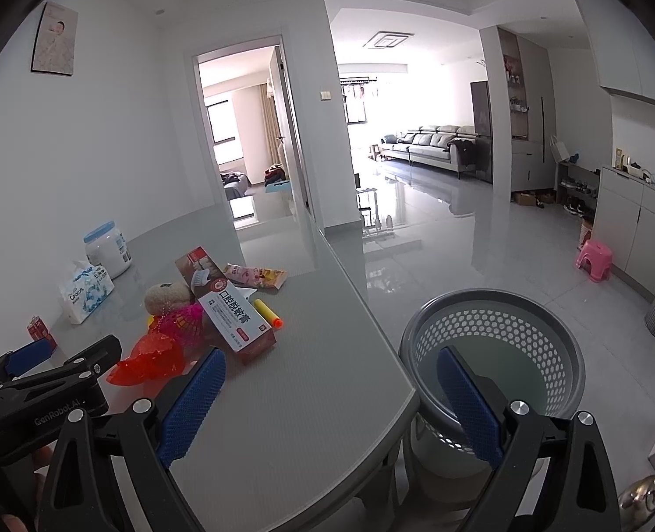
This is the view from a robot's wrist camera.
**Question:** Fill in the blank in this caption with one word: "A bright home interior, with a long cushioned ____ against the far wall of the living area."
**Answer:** Sofa

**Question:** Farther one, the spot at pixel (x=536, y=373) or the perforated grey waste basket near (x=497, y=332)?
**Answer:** the perforated grey waste basket near (x=497, y=332)

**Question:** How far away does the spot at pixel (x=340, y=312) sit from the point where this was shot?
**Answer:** 363 mm

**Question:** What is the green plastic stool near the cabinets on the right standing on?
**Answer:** The stool is pink; it's on the tiled floor.

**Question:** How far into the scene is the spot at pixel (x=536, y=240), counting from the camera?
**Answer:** 1904 mm

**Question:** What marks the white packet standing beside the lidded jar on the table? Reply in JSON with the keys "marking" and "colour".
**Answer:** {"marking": "printed design", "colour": "blue"}

